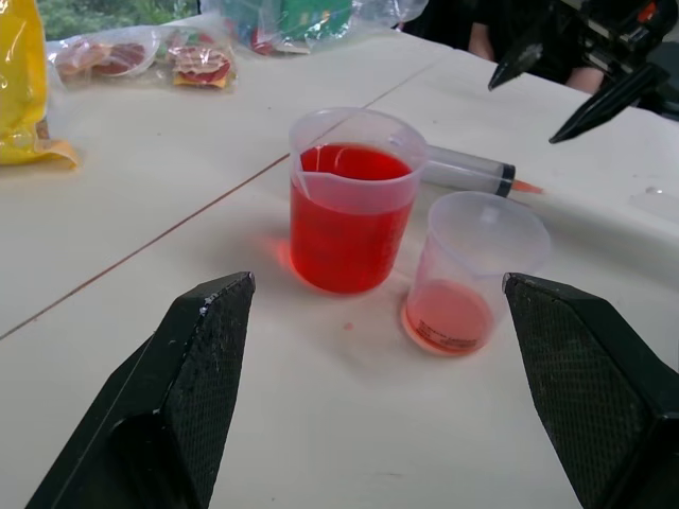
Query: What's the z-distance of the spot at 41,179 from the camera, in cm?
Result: Approximately 35.2 cm.
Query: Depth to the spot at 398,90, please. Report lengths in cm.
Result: Estimated at 57.4 cm.
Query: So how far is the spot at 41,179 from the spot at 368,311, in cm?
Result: approx 30.2 cm
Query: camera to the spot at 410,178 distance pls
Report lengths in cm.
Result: Approximately 25.3 cm.
